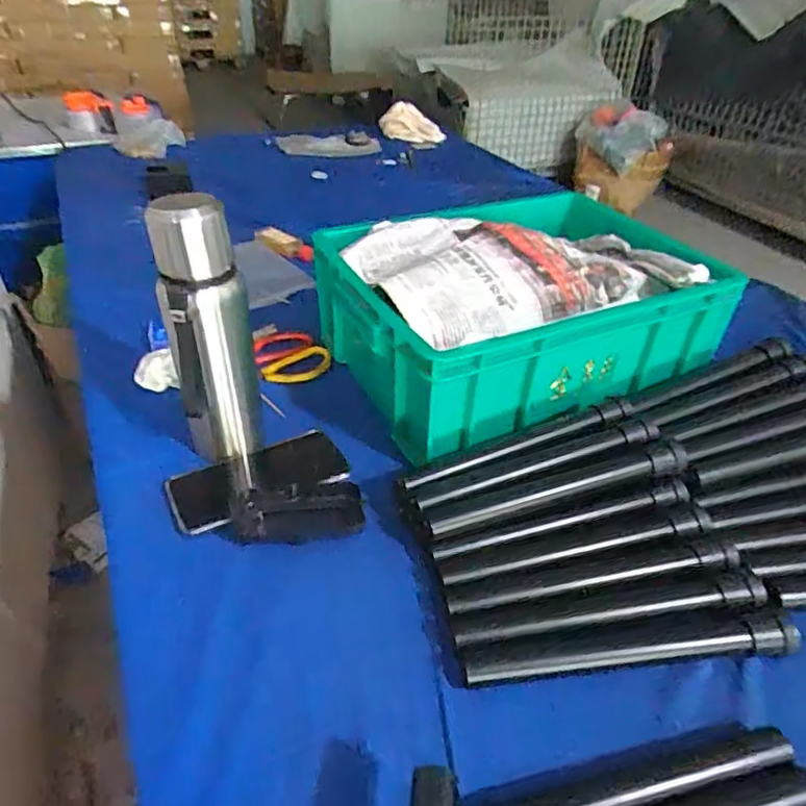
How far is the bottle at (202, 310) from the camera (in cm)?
52.1
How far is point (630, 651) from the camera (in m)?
0.42
